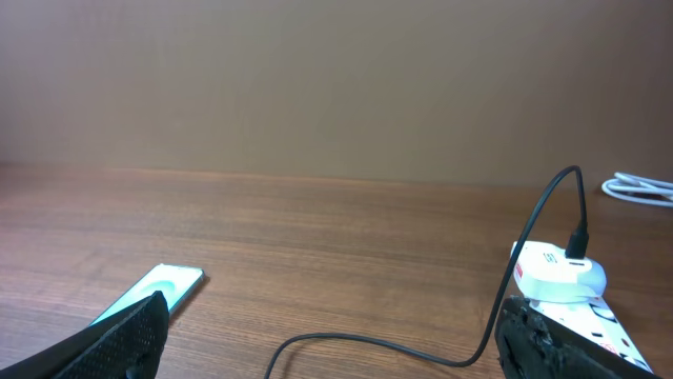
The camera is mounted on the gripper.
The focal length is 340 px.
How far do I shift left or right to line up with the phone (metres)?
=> 0.186 to the left
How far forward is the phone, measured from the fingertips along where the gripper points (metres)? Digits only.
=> 0.237
